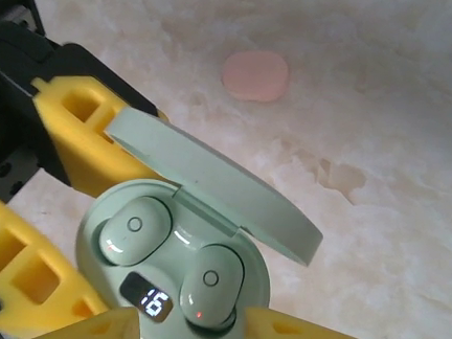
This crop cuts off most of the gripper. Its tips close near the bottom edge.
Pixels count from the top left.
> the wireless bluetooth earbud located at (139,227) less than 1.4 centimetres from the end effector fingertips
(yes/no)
No
